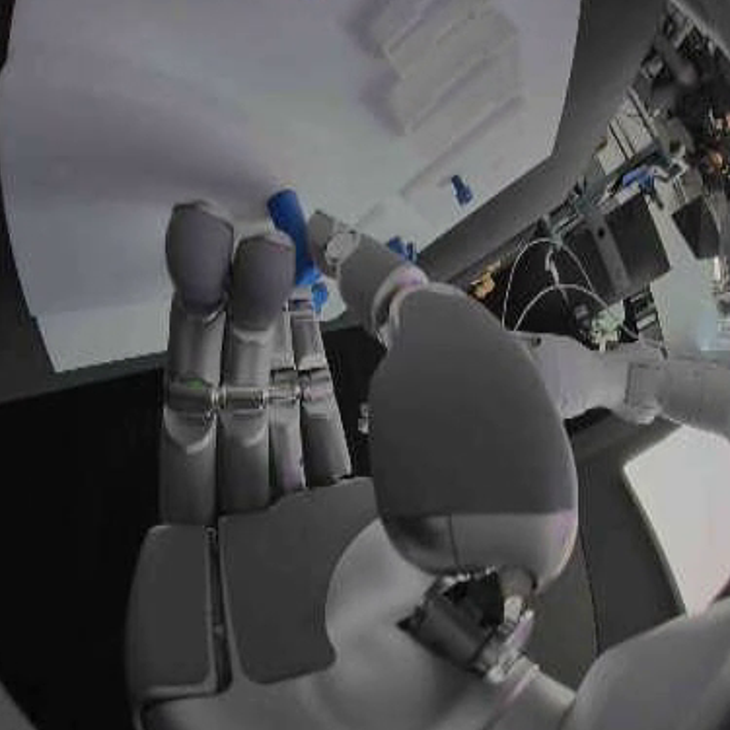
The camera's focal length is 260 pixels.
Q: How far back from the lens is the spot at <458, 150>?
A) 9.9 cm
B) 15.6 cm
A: B) 15.6 cm
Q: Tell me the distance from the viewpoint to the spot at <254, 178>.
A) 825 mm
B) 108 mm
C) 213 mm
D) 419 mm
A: B) 108 mm
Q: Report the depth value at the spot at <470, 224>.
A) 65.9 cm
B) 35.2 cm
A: B) 35.2 cm
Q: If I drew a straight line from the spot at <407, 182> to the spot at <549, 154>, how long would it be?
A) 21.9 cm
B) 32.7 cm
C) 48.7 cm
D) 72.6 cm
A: A) 21.9 cm
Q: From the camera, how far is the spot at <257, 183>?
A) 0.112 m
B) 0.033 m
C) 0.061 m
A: A) 0.112 m
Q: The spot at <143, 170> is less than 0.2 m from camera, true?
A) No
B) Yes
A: B) Yes
